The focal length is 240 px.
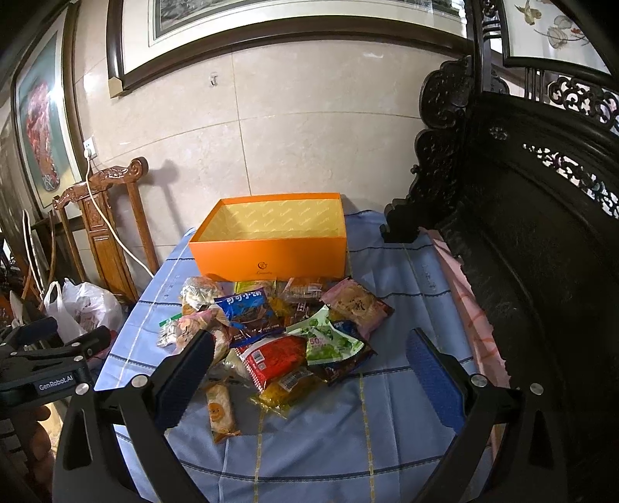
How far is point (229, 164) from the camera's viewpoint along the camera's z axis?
60.1 cm

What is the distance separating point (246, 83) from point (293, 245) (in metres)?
0.430

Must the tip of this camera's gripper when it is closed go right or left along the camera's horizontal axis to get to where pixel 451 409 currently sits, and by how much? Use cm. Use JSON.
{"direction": "right", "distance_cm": 5.0}

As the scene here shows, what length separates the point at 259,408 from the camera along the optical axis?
0.311m

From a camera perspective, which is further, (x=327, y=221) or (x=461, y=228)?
(x=327, y=221)

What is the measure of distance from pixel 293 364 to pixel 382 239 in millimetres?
428

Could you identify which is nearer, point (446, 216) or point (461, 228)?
point (461, 228)

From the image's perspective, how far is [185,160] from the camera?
1.940 ft

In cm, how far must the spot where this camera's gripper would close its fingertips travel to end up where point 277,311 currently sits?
29.5

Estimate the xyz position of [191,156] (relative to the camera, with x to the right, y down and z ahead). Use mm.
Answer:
(-349, -312, 584)

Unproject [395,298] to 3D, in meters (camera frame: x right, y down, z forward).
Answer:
(0.173, 0.072, 0.464)

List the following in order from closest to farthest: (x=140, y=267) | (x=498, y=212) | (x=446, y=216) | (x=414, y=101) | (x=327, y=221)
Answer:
(x=498, y=212) < (x=414, y=101) < (x=446, y=216) < (x=327, y=221) < (x=140, y=267)

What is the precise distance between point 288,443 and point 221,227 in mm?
538

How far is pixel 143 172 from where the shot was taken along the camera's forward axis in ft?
1.597

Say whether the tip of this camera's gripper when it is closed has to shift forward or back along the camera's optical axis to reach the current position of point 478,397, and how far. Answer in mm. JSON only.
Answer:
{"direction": "back", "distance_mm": 73}

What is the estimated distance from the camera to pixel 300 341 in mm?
349

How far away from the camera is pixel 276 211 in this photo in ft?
2.105

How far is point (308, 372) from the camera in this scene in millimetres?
317

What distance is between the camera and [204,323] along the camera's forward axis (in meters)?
0.388

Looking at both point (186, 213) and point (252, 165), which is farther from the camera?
point (186, 213)

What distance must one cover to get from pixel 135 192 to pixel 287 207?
446 mm

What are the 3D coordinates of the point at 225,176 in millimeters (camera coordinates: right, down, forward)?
(-245, -250, 626)

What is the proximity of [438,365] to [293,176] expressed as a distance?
61.2cm

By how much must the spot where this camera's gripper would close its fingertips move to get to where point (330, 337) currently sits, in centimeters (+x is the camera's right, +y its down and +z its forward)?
(2.8, 7.0, 20.4)

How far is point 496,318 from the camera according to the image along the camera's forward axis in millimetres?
317

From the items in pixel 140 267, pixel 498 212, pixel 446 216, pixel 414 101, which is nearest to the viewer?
pixel 498 212

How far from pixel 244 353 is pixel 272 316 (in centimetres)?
7.4
